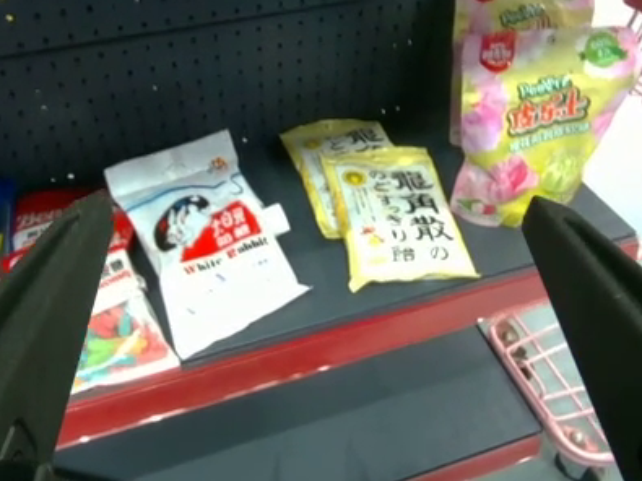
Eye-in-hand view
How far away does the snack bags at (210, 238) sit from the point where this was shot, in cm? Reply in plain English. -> Depth: 51.8 cm.
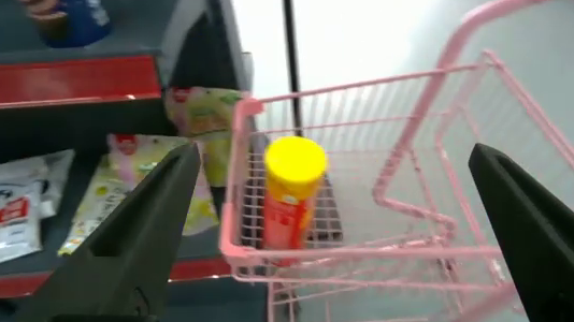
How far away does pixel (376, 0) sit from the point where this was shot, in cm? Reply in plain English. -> Depth: 253.5 cm.
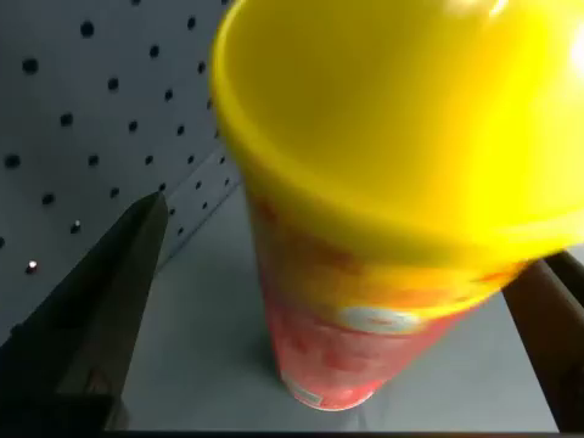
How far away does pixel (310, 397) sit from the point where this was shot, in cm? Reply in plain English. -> Depth: 19.6 cm.
